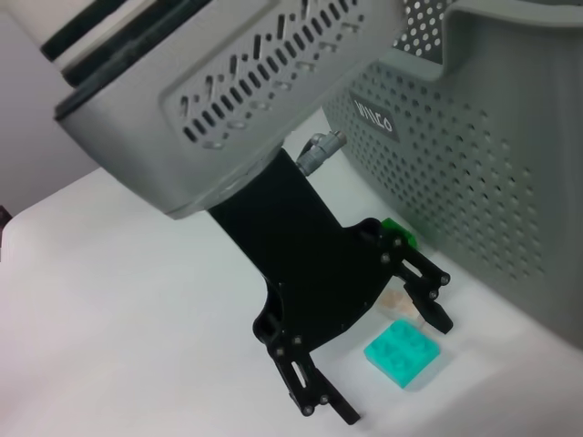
Give the pixel coordinates of a small teal block. If it isn't there, say 'N/A'. 404,353
Which of pixel 206,271 and pixel 147,204 is the camera farther from? Pixel 147,204.
Determine whether pixel 1,419 is positioned farther from the camera than pixel 506,127. Yes or no? Yes.
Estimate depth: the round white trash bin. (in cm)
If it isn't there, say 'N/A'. N/A
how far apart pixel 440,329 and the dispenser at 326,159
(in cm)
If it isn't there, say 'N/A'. N/A
